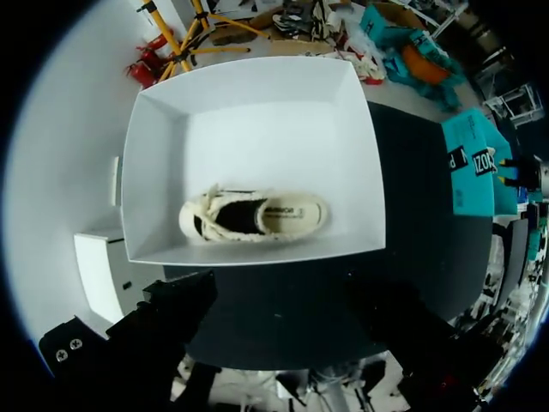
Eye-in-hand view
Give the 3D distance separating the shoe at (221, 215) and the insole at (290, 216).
0.117 meters
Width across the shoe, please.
0.075 meters
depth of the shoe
0.279 meters
